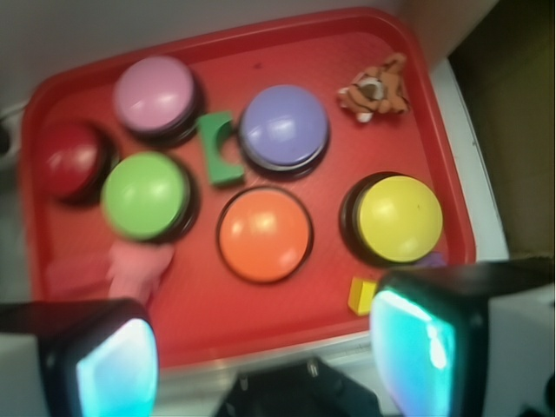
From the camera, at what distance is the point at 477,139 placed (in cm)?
27.7

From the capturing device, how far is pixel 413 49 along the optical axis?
0.856 feet

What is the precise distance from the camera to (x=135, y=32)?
0.851ft

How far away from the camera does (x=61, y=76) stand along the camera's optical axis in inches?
11.04

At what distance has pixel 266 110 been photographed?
24.8cm

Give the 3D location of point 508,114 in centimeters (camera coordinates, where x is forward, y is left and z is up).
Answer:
(24.7, -22.9, 9.2)

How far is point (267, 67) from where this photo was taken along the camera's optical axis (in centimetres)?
28.5

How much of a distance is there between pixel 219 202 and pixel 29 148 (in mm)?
208

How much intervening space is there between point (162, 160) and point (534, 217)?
1.121 feet

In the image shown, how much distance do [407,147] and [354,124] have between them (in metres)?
0.06

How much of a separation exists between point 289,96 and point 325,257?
0.15 meters

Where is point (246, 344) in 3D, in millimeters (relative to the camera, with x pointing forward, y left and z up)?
(255, 16, -119)

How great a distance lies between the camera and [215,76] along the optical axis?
286 mm

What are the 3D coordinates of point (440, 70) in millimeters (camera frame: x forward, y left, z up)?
(285, -185, 149)

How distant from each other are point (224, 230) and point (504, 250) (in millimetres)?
275

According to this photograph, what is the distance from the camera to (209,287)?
10.43 inches

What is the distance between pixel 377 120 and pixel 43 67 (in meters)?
0.34

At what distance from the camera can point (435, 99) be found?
25.8 cm
